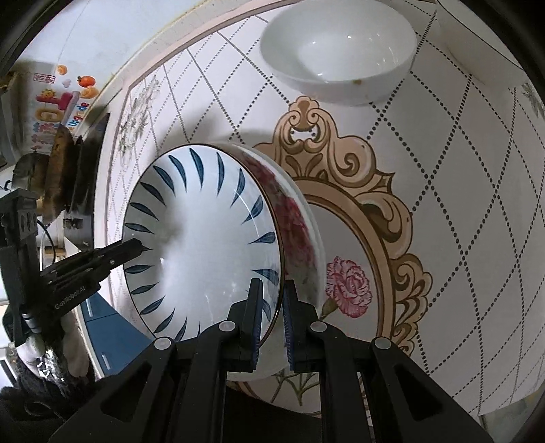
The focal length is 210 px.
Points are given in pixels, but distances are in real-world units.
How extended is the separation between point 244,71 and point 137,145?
211 millimetres

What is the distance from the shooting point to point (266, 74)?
0.559 feet

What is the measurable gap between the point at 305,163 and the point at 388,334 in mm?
145

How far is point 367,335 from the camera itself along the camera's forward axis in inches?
5.26

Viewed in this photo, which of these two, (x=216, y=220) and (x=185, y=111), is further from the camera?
(x=185, y=111)

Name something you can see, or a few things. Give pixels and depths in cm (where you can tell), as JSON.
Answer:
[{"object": "flowered plate", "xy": [300, 218], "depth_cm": 11.1}, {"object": "gold scroll ornament", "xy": [341, 160], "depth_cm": 14.2}, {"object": "white bowl", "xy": [337, 51]}]

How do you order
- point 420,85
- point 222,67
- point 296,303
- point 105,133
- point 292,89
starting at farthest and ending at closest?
point 105,133 > point 222,67 > point 292,89 > point 420,85 > point 296,303

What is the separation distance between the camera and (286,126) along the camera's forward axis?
6.34 inches

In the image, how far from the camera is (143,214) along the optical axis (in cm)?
16.8

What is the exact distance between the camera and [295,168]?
0.517 feet

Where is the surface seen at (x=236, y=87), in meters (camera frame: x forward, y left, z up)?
(0.186, 0.038, 0.150)

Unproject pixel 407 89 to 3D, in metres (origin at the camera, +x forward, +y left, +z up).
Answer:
(0.116, -0.108, 0.112)

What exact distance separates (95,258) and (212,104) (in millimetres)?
199

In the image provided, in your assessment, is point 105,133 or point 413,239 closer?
point 413,239

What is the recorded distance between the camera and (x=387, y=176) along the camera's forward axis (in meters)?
0.129

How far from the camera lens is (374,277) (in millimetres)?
133

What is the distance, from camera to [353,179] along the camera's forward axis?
0.458 ft

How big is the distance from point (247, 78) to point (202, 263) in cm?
18.8
